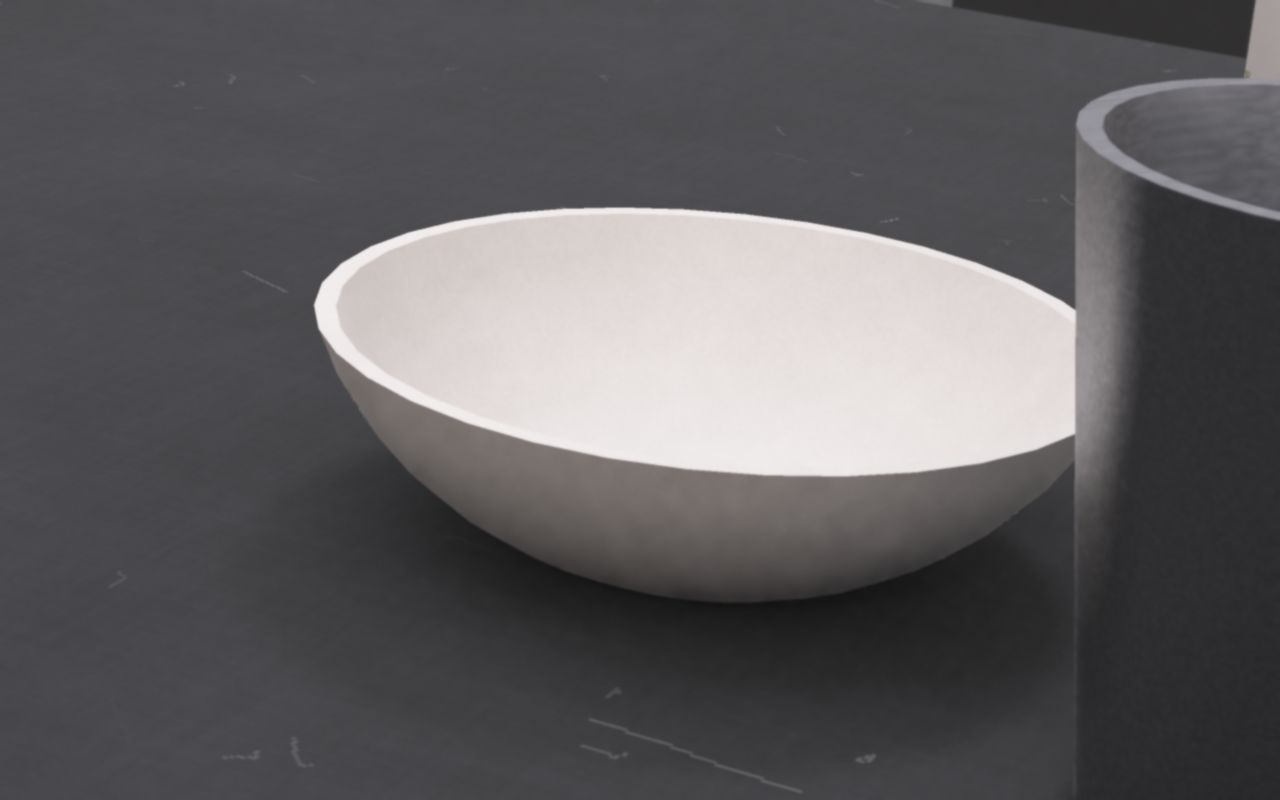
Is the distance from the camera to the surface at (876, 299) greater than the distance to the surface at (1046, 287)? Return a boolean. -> false
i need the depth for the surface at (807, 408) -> about 46.9 centimetres
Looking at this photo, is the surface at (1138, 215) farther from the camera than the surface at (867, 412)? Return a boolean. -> false
